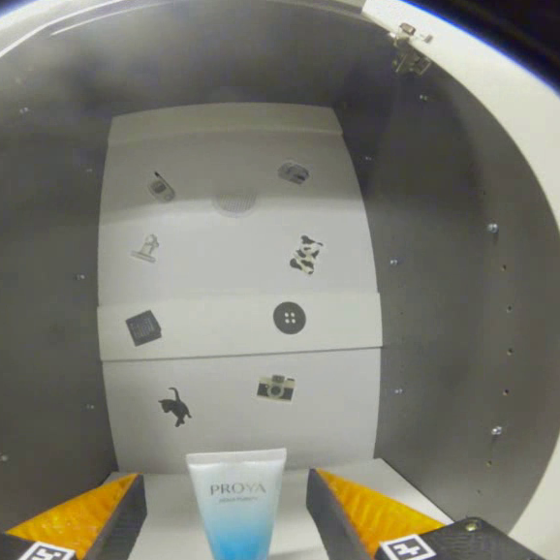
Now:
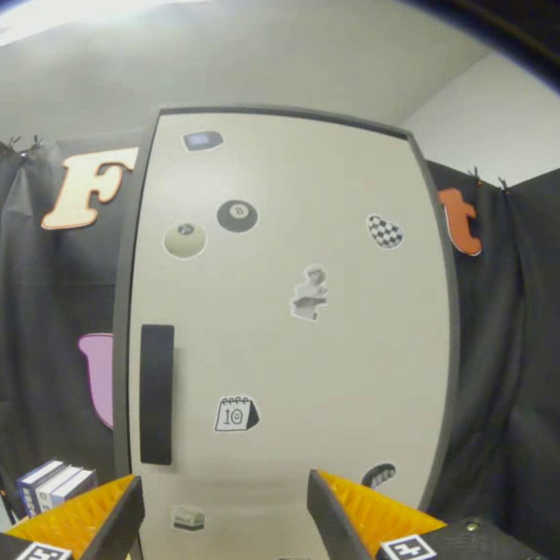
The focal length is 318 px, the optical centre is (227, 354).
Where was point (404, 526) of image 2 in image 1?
on the gripper
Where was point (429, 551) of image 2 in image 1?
on the gripper
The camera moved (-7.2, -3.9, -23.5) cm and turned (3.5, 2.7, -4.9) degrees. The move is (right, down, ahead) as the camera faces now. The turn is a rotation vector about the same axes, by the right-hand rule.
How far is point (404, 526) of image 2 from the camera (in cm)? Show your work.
Same point in image 1: it moves with the camera, so can't triangulate
Estimated depth ≈ 8.5 cm
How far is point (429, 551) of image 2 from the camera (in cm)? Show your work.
Same point in image 1: it moves with the camera, so can't triangulate
Estimated depth ≈ 6.0 cm
